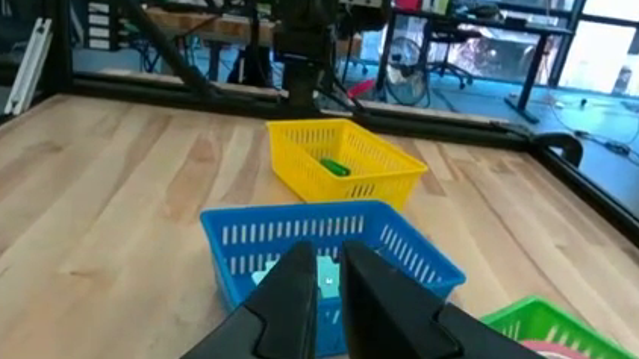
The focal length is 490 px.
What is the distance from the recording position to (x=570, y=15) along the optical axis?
3.90 meters

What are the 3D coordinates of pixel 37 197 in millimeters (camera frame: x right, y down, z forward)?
(-258, 17, 433)

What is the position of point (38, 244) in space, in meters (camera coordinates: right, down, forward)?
(-0.219, 0.051, 0.370)

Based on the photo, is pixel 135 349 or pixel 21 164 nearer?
pixel 135 349

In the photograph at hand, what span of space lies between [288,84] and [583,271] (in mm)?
456

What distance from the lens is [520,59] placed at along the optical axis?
4017mm

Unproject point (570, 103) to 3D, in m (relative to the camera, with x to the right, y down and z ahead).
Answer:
(2.109, -0.639, 4.263)

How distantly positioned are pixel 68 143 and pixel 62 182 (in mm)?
108

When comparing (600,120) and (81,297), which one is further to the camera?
(600,120)

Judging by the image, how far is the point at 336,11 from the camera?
54.7cm

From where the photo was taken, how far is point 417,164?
1.623 ft

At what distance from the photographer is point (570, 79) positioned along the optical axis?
4154 millimetres

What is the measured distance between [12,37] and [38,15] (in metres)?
0.11

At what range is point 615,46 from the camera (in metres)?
4.05

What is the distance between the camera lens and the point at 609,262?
486 mm

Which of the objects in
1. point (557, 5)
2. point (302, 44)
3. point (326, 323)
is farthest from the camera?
point (557, 5)

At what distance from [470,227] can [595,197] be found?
208mm

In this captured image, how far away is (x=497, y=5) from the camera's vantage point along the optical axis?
147.17 inches

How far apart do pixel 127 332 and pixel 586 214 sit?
0.52 meters

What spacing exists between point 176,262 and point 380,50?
3398 millimetres

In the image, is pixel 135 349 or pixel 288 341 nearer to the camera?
pixel 288 341

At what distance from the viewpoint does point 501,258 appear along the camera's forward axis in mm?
464

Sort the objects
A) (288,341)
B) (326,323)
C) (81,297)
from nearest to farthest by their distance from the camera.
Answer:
(288,341) < (326,323) < (81,297)
